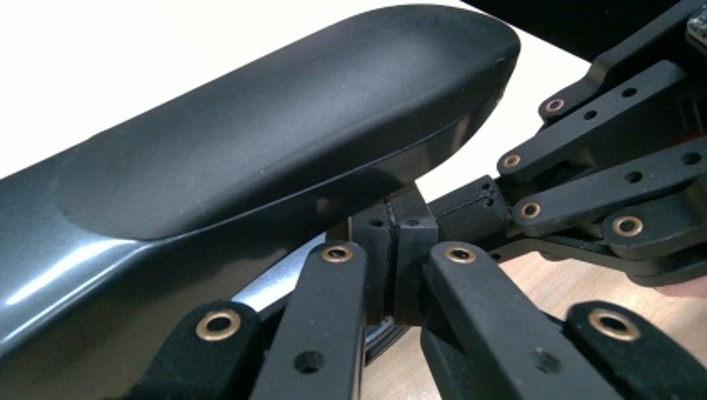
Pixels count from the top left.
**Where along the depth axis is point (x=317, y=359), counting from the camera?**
It's about 5.2 cm away.

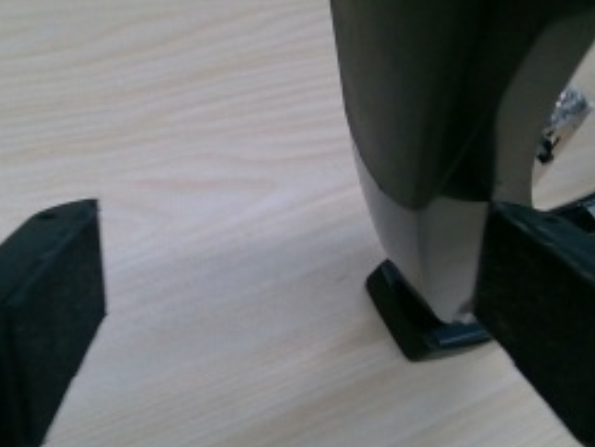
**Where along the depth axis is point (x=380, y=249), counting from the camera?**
It's about 26.5 cm away.

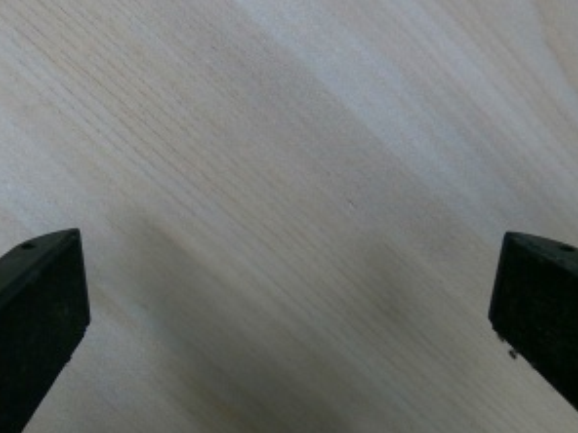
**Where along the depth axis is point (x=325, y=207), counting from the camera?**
It's about 11.7 cm away.

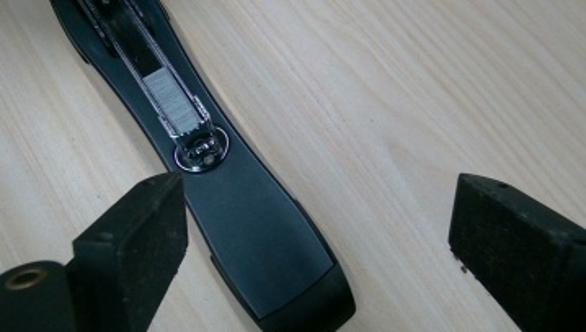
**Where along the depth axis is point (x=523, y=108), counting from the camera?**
It's about 21.3 cm away.

